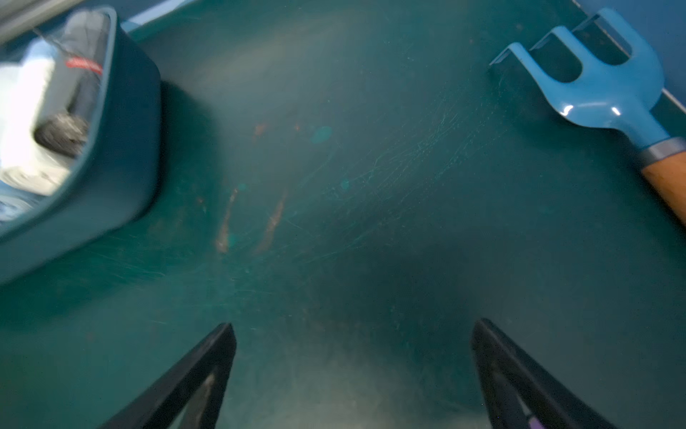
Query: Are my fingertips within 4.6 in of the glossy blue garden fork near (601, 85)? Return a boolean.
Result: false
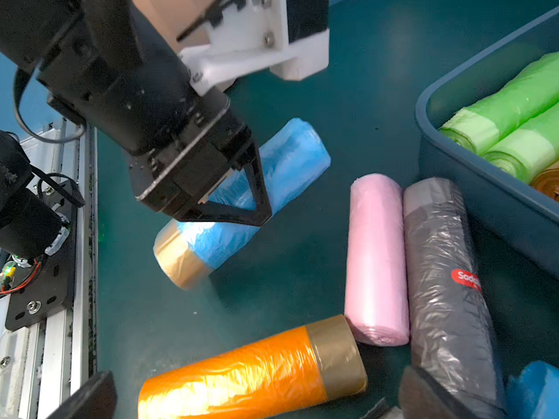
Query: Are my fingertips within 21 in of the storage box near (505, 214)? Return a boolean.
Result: true
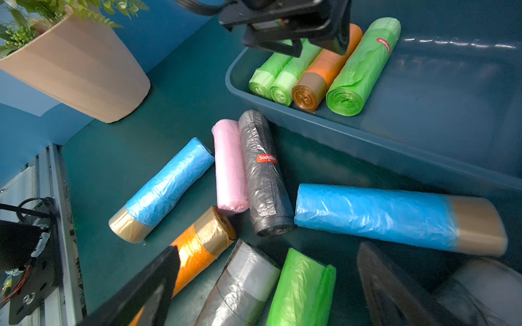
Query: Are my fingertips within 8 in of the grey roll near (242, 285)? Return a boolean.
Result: true
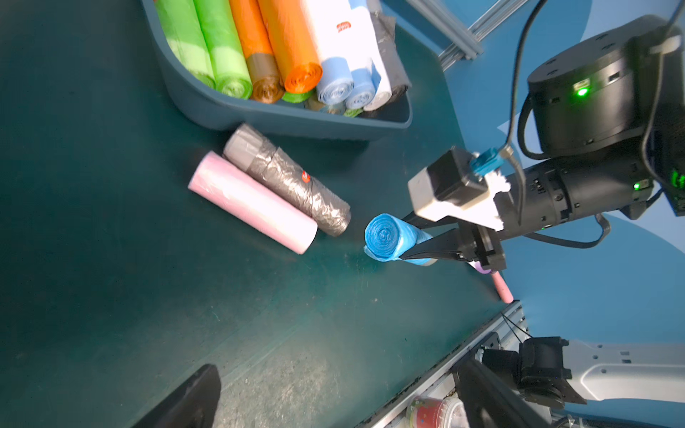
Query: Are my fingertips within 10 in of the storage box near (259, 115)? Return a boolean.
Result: true
